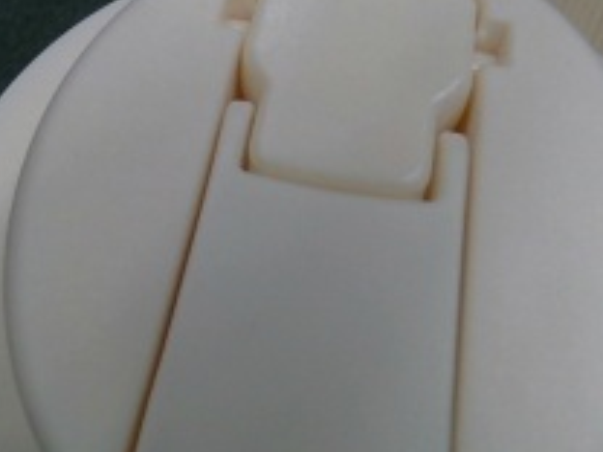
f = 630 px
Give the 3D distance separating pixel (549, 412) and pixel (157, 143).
My estimate is 4.2 centimetres.
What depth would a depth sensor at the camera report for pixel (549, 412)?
Its depth is about 5.3 centimetres.
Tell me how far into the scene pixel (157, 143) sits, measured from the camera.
Maybe 6.2 centimetres.
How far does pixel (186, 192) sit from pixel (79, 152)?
About 1.2 centimetres, straight-line.
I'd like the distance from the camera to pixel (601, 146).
6.4 centimetres from the camera.
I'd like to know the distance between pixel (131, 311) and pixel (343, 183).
It comes to 2.3 centimetres.
